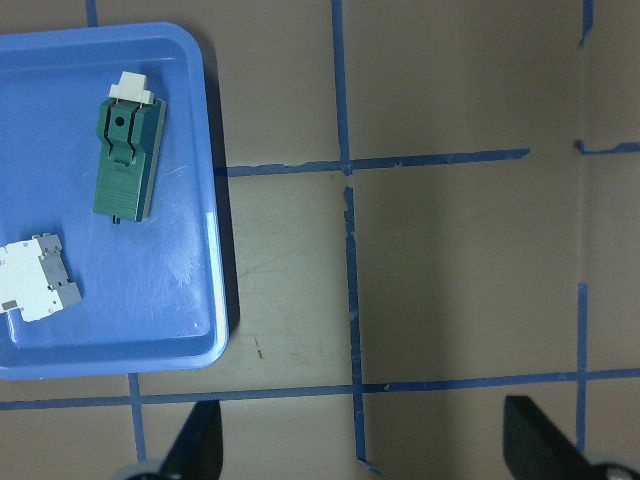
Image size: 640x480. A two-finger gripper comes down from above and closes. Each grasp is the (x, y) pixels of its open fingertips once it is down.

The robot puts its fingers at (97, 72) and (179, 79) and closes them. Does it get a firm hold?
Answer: No

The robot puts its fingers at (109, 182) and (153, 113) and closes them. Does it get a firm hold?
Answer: No

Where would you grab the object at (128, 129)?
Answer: [[97, 144], [164, 159]]

